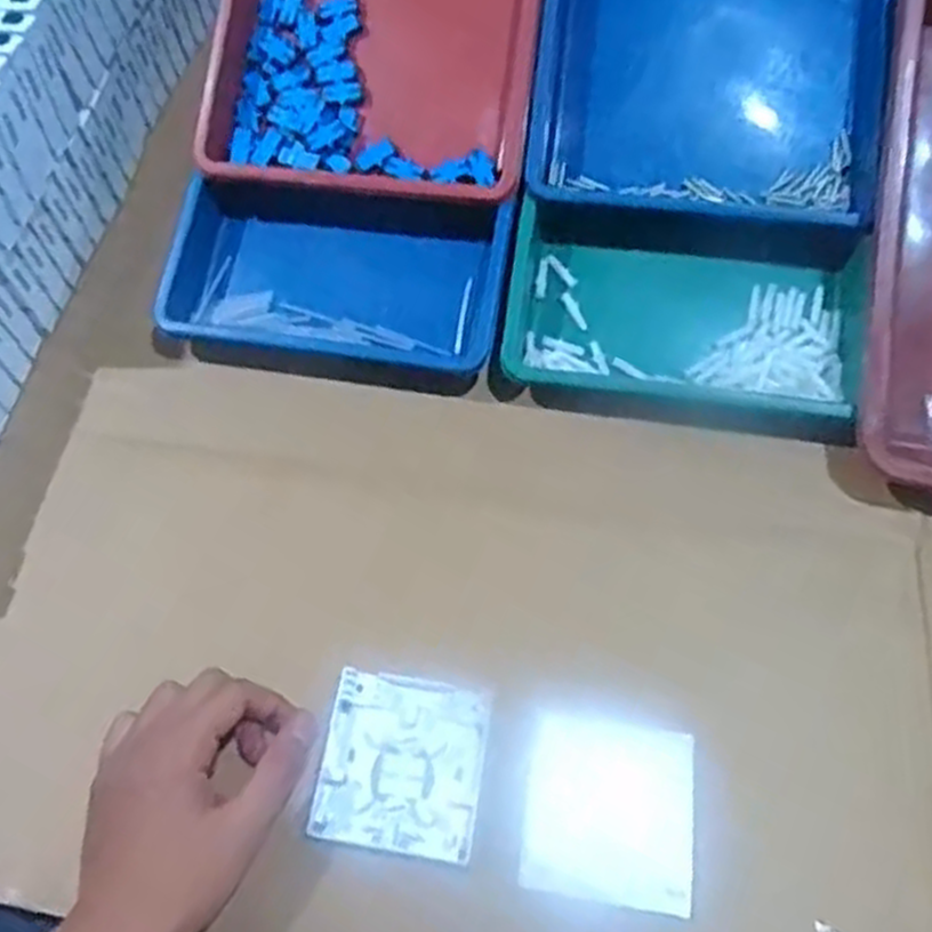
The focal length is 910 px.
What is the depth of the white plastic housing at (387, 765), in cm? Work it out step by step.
Opposite edges: (416, 677), (384, 852)
Physical size ≈ 9.7 cm
Size in pixels = √((416 − 384)² + (852 − 677)²) = 178 px
Distance from the camera = focal length × physical size ÷ size in pixels = 910 × 9.7 ÷ 178 = 49.6 cm
